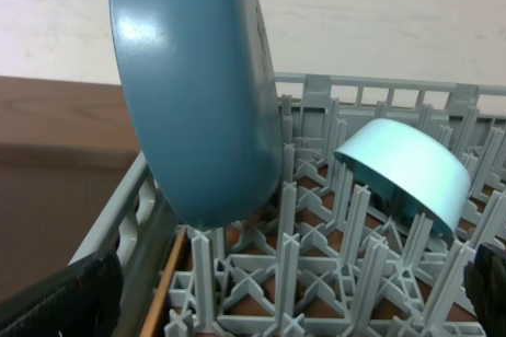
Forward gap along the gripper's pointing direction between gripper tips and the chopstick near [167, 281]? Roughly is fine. 126 mm
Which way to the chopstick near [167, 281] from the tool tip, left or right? left
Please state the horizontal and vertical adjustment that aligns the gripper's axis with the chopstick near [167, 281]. left 92 mm and down 130 mm
